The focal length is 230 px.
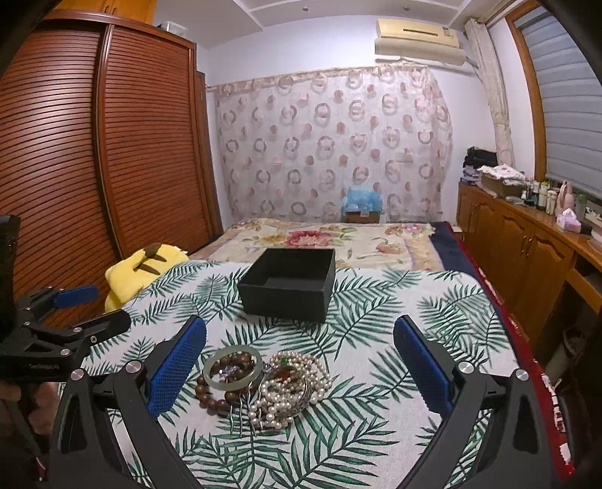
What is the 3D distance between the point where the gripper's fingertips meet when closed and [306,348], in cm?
17.2

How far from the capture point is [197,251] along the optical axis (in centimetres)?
128.3

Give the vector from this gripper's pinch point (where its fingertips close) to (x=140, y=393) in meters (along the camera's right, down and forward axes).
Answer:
(-0.053, 0.009, -0.077)

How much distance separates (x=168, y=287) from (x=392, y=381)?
45.8 centimetres

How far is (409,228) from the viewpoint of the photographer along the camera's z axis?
134.9 cm

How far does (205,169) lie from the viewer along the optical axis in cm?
136.9

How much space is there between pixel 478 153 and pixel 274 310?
86.46 inches

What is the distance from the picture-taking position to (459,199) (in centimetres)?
182.7

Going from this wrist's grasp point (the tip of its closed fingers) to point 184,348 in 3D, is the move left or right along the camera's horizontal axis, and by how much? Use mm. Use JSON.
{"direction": "left", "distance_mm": 51}

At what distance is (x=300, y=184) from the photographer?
219.6 centimetres

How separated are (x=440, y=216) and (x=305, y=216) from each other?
4.471 feet

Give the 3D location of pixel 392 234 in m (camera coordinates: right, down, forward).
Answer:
(0.554, -0.118, 1.315)

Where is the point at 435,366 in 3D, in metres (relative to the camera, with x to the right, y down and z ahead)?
(0.050, 0.042, 0.068)

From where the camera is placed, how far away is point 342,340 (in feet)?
0.933

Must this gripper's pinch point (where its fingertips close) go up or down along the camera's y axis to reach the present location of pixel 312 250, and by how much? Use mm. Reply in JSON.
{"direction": "up", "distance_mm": 43}

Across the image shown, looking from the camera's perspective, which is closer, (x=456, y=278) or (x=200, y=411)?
(x=200, y=411)

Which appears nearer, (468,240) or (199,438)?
(199,438)

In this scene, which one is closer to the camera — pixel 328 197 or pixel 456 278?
pixel 456 278

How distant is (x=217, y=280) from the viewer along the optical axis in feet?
1.505

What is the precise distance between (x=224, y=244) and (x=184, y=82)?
108.4cm

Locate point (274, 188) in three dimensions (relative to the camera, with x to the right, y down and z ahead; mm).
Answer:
(-257, -660, 2266)

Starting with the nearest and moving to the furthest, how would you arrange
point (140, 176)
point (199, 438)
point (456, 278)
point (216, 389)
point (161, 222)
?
point (199, 438) → point (216, 389) → point (456, 278) → point (140, 176) → point (161, 222)

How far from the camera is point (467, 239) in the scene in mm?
1702

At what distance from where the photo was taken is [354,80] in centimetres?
165.3

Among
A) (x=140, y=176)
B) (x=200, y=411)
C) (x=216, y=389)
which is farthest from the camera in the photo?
(x=140, y=176)

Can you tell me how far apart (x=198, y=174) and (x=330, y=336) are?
1388 millimetres

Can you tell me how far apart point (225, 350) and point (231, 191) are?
7.728 feet
